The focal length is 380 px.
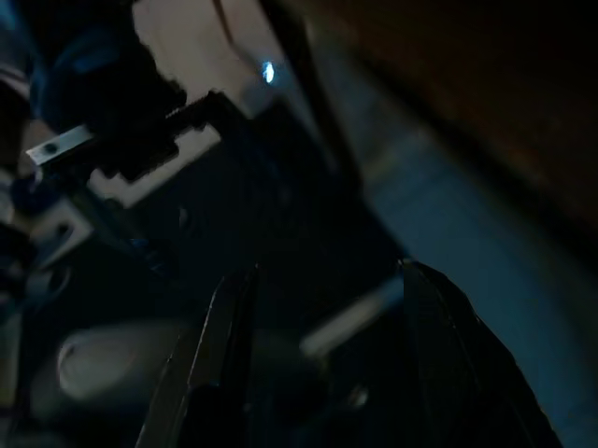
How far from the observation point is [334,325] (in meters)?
0.894

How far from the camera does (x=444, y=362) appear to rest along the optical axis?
0.268 feet

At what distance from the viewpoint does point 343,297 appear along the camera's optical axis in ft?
3.102

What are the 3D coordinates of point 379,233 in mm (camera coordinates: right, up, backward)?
(213, -37, -990)

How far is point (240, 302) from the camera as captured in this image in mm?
85

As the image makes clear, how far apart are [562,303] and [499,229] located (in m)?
0.206

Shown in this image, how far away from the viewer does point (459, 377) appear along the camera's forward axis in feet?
0.238

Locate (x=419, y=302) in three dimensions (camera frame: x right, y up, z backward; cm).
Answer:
(3.3, -2.3, -10.4)

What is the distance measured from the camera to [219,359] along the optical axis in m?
0.070

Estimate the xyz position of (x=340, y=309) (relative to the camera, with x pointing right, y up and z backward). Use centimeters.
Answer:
(10.3, -21.8, -92.1)

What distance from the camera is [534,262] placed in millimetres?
864

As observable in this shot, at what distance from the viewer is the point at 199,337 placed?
75 mm

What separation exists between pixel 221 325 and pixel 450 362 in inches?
1.88

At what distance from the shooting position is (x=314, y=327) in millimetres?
901

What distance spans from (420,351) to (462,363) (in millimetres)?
26
